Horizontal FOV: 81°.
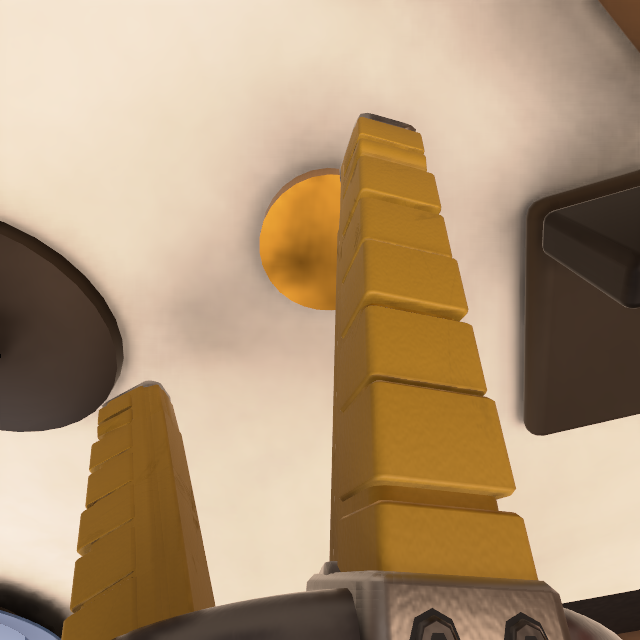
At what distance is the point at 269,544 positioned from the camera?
28.3 centimetres

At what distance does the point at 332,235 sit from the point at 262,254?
0.093ft

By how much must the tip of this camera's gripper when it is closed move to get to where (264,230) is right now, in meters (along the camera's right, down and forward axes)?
(-0.019, -0.045, 0.001)

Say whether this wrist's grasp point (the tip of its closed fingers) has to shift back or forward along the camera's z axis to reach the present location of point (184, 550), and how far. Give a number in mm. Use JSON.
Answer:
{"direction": "back", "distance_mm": 59}

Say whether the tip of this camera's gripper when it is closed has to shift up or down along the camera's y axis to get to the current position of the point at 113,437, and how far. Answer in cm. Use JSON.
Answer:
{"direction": "down", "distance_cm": 2.6}

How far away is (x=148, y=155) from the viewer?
0.137 metres

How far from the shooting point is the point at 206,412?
20.7 centimetres

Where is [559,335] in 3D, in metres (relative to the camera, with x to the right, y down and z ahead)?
(0.111, 0.007, 0.173)

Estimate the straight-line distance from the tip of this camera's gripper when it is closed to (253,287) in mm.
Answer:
46

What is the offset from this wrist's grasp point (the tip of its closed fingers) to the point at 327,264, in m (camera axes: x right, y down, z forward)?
(0.006, -0.033, 0.010)

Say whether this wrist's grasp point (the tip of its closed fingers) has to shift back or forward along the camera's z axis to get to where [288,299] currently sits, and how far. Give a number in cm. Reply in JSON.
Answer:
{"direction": "forward", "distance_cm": 3.1}

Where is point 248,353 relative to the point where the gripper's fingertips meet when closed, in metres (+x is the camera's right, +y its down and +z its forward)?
(-0.033, 0.006, 0.046)

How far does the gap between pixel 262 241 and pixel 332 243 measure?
1.07 inches

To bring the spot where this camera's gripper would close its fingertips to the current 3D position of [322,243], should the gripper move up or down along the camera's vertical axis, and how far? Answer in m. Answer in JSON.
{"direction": "up", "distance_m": 0.041}

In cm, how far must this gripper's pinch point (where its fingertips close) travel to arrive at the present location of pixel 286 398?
7.3

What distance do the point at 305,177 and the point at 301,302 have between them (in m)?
0.050

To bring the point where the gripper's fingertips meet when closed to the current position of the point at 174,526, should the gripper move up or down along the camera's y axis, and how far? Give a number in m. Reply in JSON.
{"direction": "down", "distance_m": 0.037}

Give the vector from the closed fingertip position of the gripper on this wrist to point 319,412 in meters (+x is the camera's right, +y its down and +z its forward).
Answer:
(0.002, 0.042, 0.071)

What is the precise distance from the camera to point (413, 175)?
0.077m

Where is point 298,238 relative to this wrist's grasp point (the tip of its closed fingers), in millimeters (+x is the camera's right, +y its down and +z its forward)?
(-6, -42, 3)
